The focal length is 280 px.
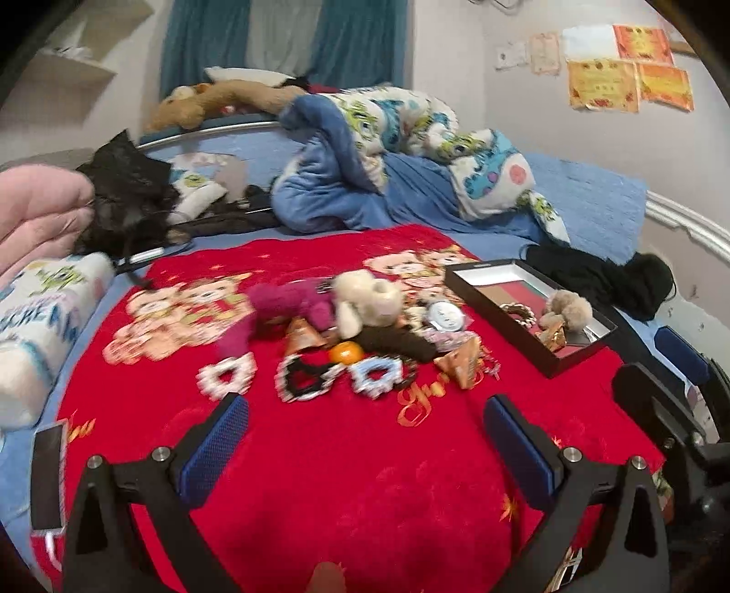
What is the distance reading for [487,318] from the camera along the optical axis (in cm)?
44.0

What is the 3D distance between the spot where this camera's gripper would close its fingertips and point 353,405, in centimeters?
17.2

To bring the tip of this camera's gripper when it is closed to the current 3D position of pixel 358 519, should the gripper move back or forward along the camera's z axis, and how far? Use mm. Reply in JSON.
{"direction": "forward", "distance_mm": 49}

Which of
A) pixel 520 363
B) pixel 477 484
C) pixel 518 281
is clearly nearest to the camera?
pixel 477 484

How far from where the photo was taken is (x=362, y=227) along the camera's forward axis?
93.7cm

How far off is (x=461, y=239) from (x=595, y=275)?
1.580ft

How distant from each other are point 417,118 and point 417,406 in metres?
1.25

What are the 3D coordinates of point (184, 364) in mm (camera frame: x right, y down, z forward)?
(-247, 71, 317)

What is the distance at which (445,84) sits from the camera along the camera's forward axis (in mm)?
1114

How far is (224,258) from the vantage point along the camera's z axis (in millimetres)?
665

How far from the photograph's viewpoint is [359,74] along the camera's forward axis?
4.785ft

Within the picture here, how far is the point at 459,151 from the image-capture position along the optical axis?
98.1 centimetres

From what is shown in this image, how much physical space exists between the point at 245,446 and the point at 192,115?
4.532ft

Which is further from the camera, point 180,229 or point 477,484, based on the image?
point 180,229

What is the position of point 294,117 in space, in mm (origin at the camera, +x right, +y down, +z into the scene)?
(-261, -717, 824)

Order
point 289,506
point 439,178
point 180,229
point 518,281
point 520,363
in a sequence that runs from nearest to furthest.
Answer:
1. point 289,506
2. point 520,363
3. point 518,281
4. point 180,229
5. point 439,178

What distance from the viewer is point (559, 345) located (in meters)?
0.35

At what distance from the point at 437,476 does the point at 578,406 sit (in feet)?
0.72

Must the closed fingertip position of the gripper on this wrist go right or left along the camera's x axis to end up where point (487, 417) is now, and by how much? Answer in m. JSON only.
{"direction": "right", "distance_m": 0.051}

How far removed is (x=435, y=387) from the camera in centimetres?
31.9

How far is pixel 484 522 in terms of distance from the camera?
17.4 centimetres

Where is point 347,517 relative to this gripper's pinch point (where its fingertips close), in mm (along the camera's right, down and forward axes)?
(-14, 131, 50)

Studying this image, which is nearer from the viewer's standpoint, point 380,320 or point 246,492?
point 246,492

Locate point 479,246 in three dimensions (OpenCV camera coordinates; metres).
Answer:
(0.370, -0.216, 0.842)

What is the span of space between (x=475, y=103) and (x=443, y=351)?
1.61 meters

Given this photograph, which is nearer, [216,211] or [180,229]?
[180,229]

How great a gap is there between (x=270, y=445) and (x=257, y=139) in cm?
135.0
